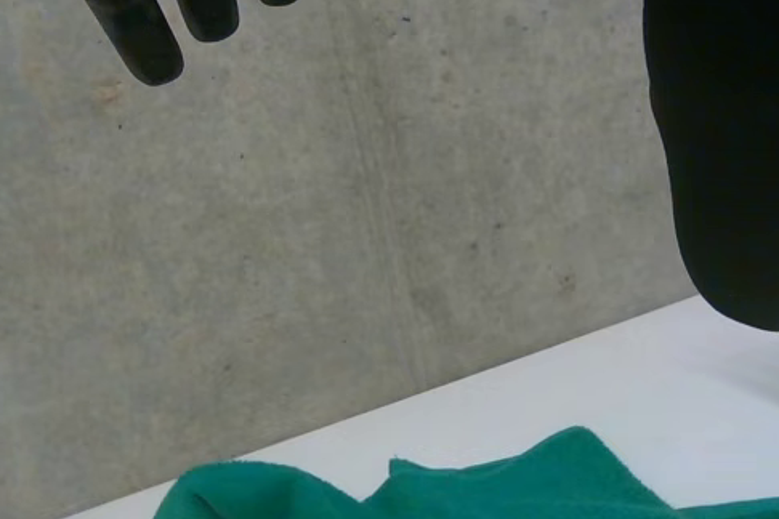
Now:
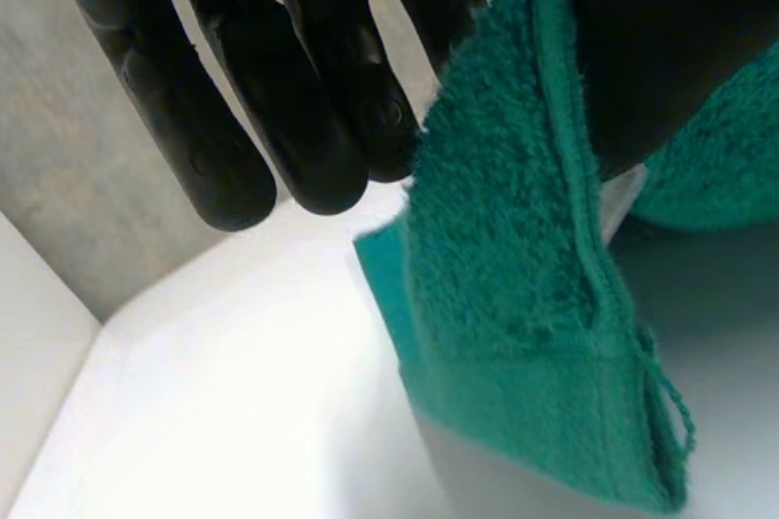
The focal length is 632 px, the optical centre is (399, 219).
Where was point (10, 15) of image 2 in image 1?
out of view
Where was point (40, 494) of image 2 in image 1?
out of view
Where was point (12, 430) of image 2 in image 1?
out of view
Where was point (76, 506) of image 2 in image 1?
out of view
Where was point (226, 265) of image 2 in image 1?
out of view
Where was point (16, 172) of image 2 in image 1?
out of view
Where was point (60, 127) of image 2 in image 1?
out of view
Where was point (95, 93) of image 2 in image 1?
out of view
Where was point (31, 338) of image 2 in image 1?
out of view
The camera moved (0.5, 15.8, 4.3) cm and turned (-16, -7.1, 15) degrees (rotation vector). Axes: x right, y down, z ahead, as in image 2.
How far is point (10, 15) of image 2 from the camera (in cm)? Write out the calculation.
Same point in image 1: out of view, so can't triangulate
Depth ≈ 60.0 cm
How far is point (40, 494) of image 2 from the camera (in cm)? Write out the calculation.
Same point in image 1: out of view, so can't triangulate
Depth ≈ 42.1 cm
